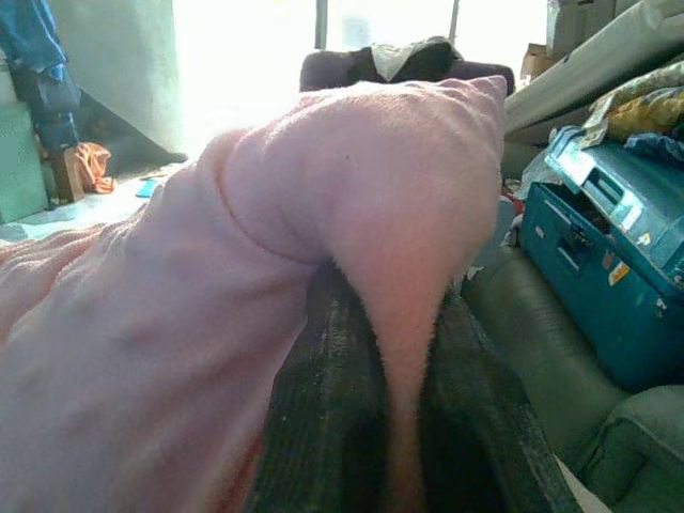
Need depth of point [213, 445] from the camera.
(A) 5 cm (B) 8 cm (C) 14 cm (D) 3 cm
(B)
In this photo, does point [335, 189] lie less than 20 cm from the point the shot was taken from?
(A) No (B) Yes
(B)
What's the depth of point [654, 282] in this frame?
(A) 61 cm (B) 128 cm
(A)
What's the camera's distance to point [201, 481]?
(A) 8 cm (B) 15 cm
(A)
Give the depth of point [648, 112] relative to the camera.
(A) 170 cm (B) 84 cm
(B)
